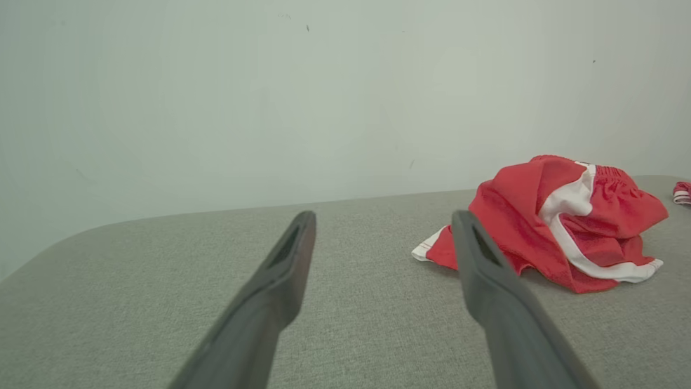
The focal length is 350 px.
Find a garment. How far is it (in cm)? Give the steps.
Position in the image: (555, 225)
Endpoints: (470, 204), (641, 239)
Size in the image = sqrt((641 - 470)**2 + (239 - 204)**2) = 175 px
Actual size ~ 15.6 cm
Depth = focal length * actual size / size in the image = 350 * 15.6 / 175 = 31.2 cm
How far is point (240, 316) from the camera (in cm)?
7.0
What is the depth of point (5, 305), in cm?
29.7
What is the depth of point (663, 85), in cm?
70.0
